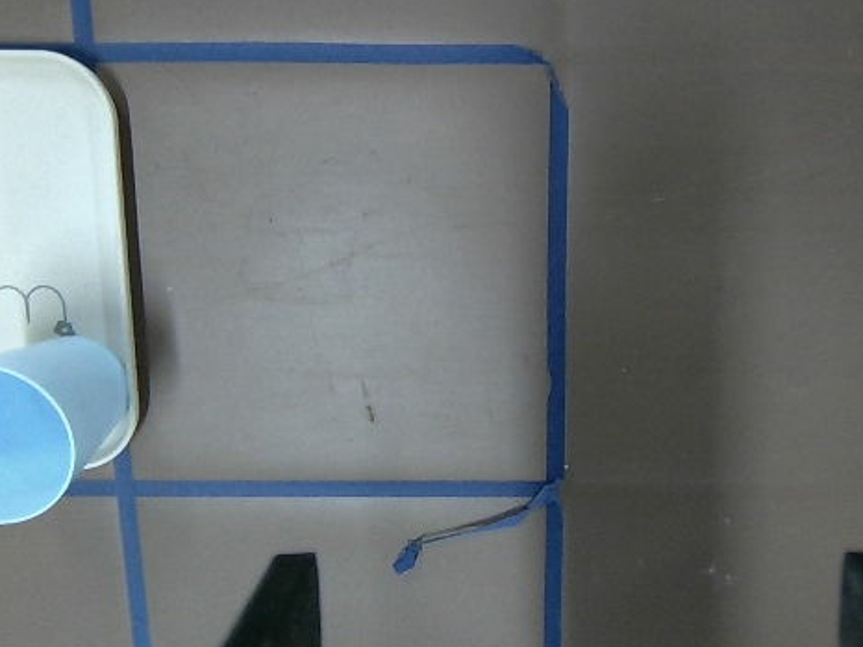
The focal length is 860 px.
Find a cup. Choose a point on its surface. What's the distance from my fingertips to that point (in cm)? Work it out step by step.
Where the fingertips would meet: pixel (588, 569), depth ≈ 16.0 cm
Cup: pixel (17, 423), depth ≈ 44.7 cm
Ahead = object depth - fingertip depth = 44.7 - 16.0 = 28.7 cm
Right of the fingertips ≈ -27.5 cm
Down from the fingertips ≈ 2.7 cm
Distance = √(ahead² + right² + down²) = √(28.7² + (-27.5)² + 2.7²) = 39.8 cm
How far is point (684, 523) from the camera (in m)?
0.488
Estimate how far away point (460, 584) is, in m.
0.494
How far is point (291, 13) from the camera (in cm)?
43.2
